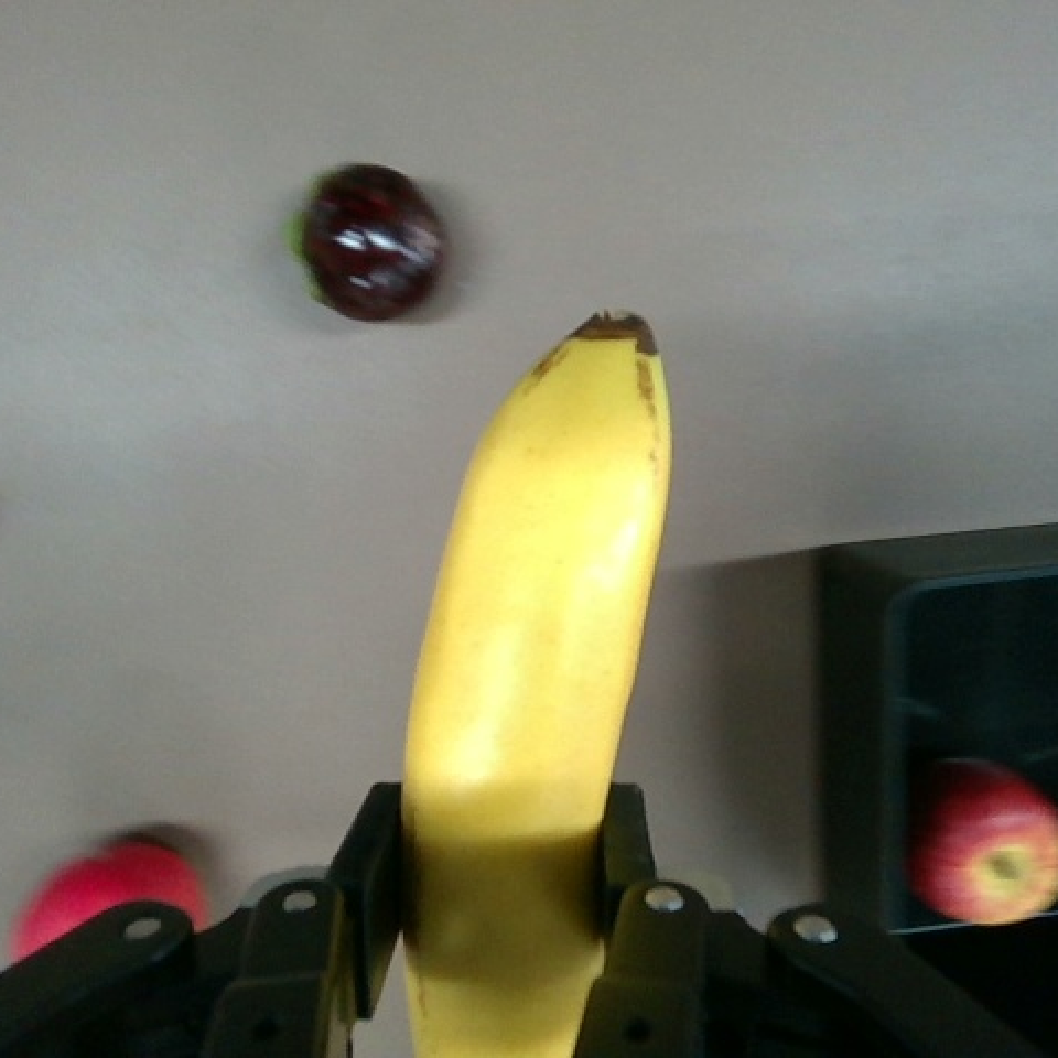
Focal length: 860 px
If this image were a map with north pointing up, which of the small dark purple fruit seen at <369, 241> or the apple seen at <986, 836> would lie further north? the small dark purple fruit
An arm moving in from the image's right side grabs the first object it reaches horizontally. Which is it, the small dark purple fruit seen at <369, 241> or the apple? the apple
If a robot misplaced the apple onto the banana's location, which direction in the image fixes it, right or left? right
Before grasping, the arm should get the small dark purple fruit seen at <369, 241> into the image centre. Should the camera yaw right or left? left
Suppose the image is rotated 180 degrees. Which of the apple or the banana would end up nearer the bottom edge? the banana
